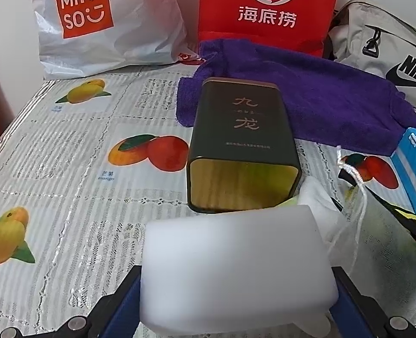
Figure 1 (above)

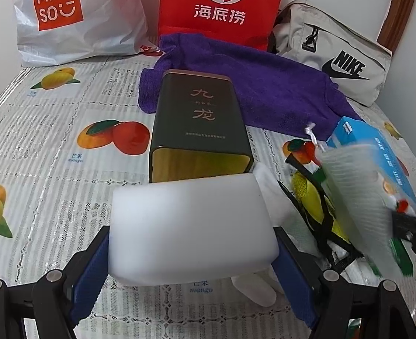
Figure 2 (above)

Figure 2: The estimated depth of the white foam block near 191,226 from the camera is 0.103 m.
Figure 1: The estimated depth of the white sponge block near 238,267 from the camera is 0.098 m.
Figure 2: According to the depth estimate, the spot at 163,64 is 0.283 m from the camera.
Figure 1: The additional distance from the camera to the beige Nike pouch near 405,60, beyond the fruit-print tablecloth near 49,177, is 0.132 m.
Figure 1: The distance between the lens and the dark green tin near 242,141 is 0.184 m.
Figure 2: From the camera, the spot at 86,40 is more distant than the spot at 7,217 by 0.136 m.
